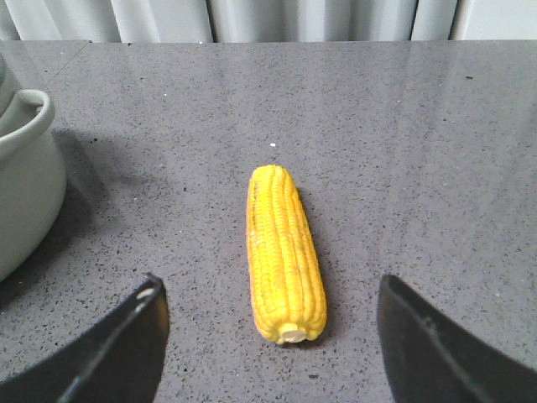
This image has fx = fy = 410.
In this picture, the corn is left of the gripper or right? right
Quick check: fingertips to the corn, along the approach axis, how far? 13.0 cm
